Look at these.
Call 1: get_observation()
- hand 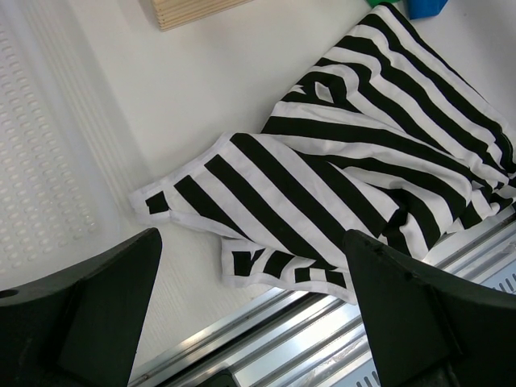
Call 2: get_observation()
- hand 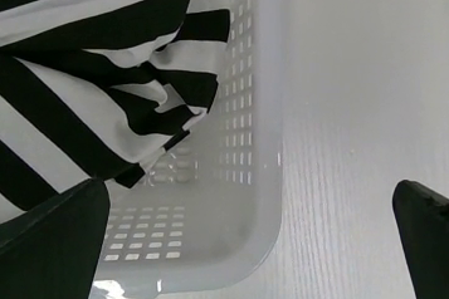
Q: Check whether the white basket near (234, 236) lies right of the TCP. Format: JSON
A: {"value": false}
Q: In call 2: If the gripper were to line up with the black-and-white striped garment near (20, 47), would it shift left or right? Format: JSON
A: {"value": "left"}
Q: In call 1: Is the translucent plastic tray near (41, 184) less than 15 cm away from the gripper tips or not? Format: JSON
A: {"value": false}
